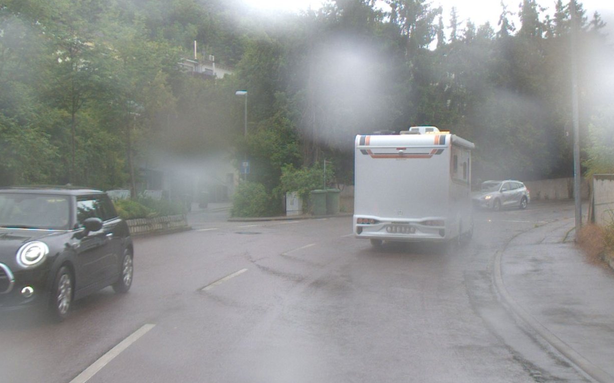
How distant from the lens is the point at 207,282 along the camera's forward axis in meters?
12.6

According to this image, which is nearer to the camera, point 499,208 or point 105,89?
point 105,89

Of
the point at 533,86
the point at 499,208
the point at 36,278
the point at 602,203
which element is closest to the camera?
the point at 36,278

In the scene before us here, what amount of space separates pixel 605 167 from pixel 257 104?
40378 millimetres

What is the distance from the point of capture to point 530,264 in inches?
599

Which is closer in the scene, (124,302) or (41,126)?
(124,302)

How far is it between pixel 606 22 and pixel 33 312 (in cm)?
5574

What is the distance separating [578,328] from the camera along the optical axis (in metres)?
9.03

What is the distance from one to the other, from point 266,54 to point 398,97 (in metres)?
23.0

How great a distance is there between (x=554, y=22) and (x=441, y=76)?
1327 cm

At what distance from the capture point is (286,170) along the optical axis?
3680 cm

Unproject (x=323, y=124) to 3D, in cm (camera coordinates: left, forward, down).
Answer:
(-79, 3814, -299)

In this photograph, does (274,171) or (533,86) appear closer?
(274,171)

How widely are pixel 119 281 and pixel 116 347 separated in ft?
9.47

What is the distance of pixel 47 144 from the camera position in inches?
1542

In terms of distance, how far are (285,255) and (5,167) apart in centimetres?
1880

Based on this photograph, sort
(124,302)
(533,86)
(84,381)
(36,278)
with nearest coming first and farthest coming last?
(84,381), (36,278), (124,302), (533,86)

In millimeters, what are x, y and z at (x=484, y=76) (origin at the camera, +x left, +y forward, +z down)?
(-10536, 48290, -6541)

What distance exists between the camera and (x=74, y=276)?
898 cm

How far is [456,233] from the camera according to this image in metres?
18.2

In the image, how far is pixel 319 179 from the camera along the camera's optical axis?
3663 centimetres

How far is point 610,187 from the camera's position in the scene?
18.4 m

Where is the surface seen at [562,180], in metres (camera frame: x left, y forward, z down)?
(-16.65, 53.32, -0.69)
